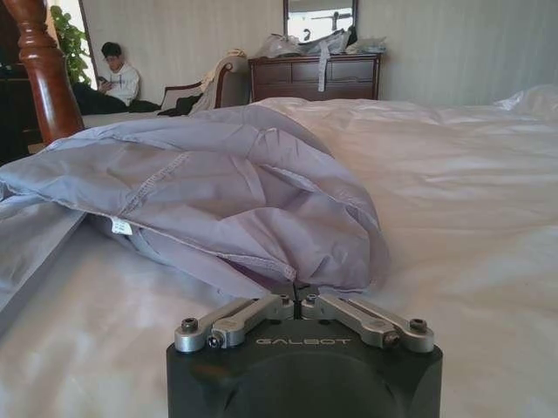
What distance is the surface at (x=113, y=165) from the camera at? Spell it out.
three hundred sixty-nine millimetres
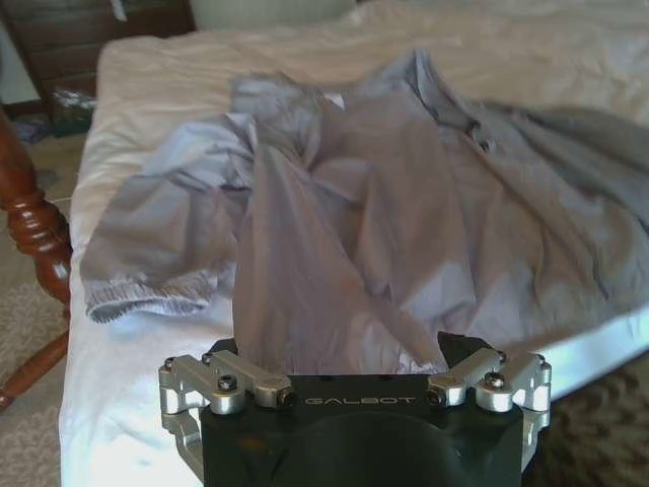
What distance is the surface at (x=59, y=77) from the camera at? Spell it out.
two thousand seven hundred sixty-three millimetres
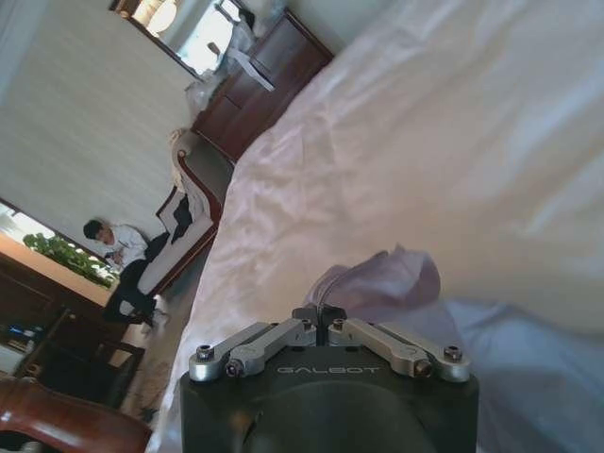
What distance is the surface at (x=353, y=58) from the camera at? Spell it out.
one thousand one hundred ninety-seven millimetres
